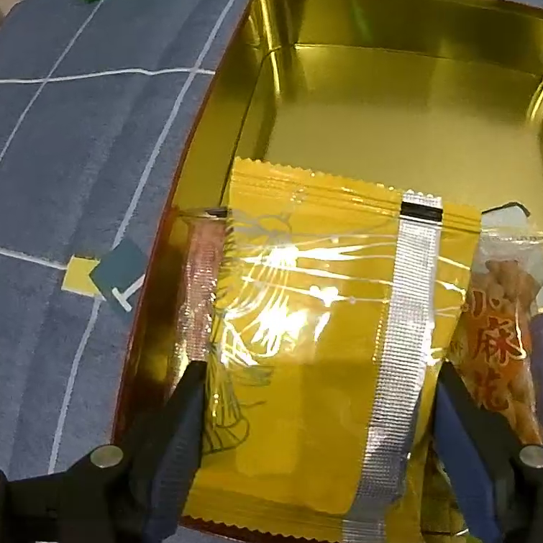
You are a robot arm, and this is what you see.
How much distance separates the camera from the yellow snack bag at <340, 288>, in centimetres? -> approximately 10.6 centimetres
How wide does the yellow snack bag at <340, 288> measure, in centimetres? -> approximately 5.6 centimetres
